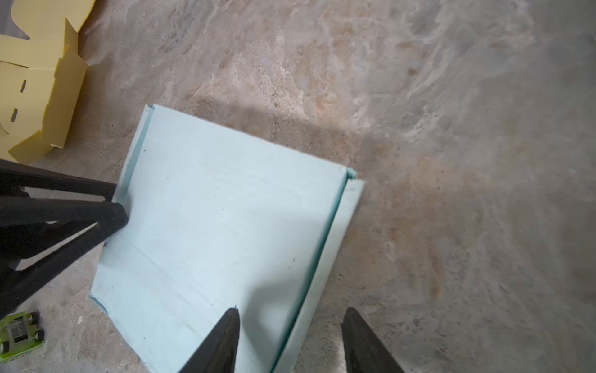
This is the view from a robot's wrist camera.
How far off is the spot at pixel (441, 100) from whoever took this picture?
4.7 in.
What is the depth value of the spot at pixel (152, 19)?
9.0 in.
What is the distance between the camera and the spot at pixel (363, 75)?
5.4 in.
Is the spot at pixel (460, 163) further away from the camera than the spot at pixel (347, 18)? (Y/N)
N.
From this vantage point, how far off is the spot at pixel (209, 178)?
4.9 in.
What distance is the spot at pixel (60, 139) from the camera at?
9.4 in.
